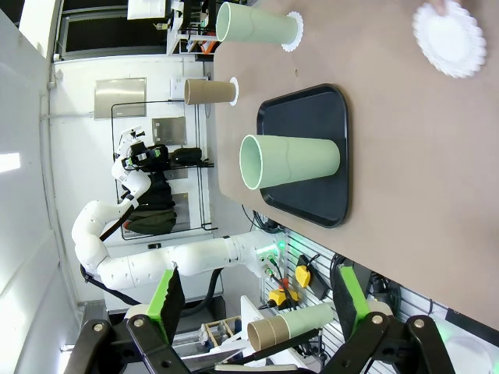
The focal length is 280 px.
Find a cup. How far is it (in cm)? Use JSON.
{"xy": [273, 160], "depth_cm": 41.0}
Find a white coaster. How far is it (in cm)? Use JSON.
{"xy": [451, 42], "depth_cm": 24.4}
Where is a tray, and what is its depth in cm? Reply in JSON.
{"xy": [314, 112], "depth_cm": 52.3}
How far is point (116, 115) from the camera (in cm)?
370.0
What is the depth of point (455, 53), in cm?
24.3
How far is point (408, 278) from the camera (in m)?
0.359
